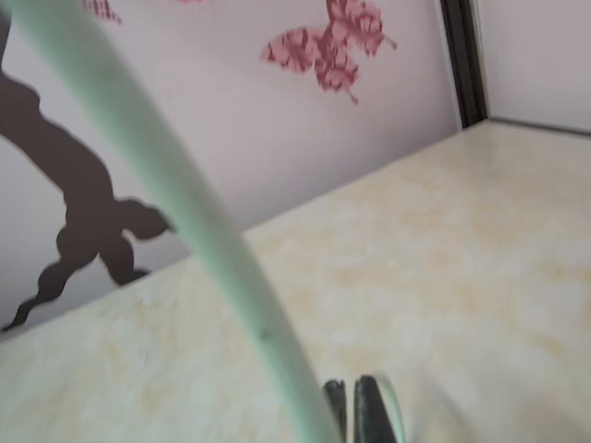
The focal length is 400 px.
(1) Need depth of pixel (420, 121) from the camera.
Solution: 0.566 metres
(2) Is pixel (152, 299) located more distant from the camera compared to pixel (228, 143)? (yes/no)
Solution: no
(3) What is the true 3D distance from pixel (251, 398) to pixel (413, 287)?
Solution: 0.125 metres
